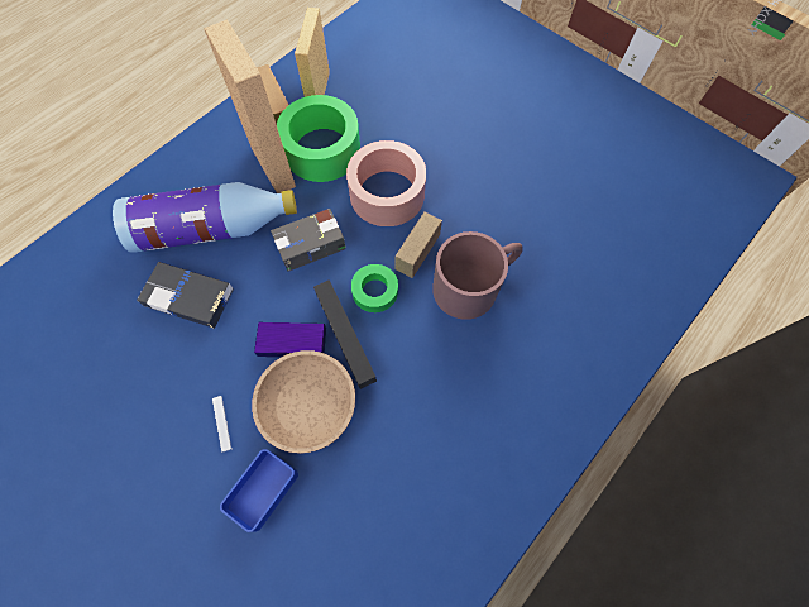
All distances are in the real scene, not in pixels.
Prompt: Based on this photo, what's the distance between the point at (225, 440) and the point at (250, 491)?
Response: approximately 62 millimetres

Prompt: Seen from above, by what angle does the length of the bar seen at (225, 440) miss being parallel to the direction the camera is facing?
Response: approximately 19°

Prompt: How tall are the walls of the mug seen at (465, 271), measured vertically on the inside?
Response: approximately 68 millimetres

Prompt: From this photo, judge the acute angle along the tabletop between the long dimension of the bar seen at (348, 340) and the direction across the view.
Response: approximately 64°

